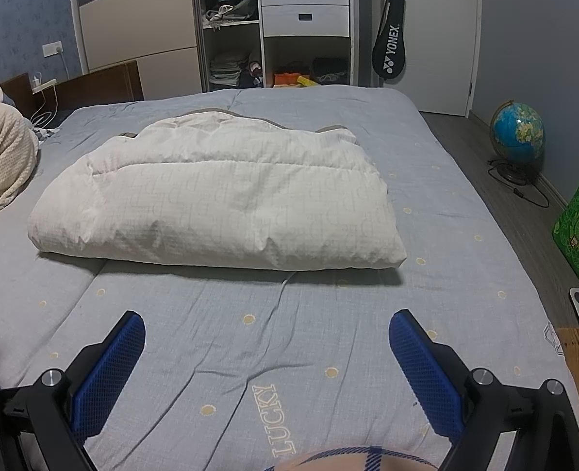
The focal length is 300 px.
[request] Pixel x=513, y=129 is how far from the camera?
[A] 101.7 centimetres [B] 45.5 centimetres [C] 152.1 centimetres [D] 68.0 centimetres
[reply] A
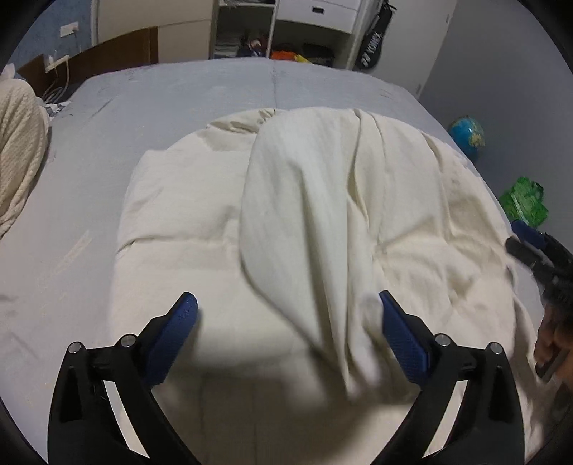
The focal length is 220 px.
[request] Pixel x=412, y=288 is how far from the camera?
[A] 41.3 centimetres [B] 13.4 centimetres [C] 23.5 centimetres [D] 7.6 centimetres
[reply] B
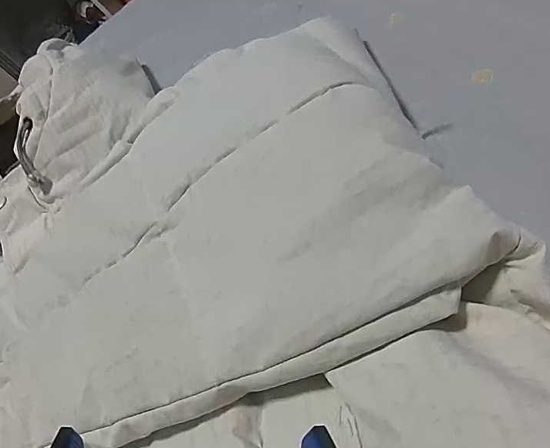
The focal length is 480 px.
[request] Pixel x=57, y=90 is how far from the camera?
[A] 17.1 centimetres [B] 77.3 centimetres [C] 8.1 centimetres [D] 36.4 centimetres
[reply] D
